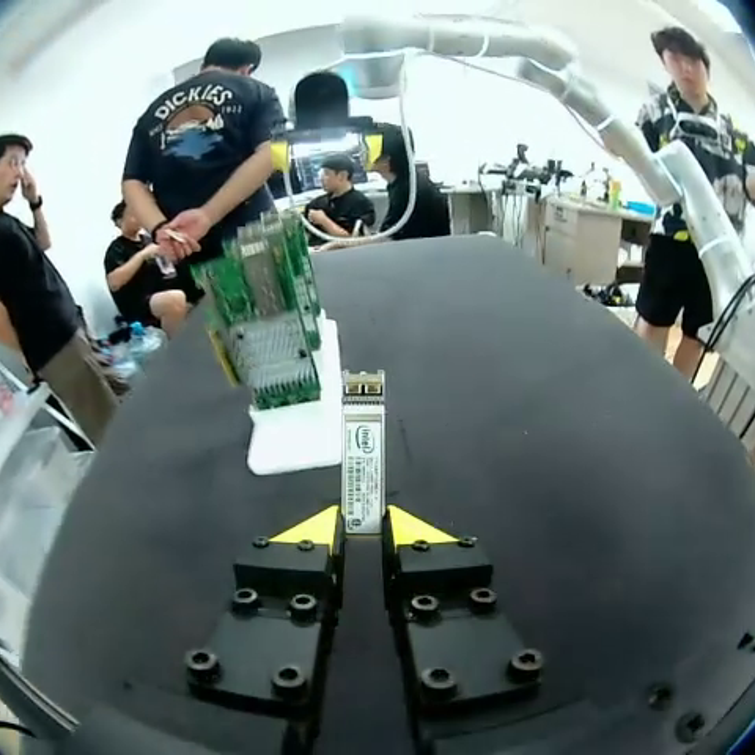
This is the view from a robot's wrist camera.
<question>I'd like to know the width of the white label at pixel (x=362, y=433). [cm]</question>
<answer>1.3 centimeters</answer>
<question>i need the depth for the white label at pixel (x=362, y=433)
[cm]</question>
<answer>10.9 centimeters</answer>
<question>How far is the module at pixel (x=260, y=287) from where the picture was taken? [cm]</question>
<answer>19.0 centimeters</answer>
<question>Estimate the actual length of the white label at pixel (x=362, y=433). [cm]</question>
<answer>3.9 centimeters</answer>
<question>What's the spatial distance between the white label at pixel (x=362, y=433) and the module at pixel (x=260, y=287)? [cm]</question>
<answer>12.7 centimeters</answer>
